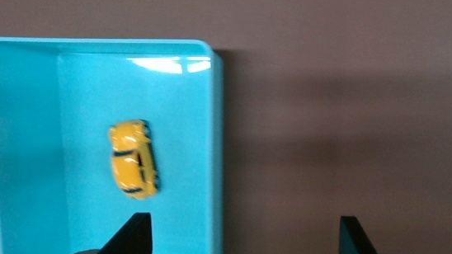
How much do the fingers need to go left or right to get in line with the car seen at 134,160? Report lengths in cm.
Left: 15.6 cm
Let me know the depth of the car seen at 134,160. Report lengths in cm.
Roughly 39.8 cm
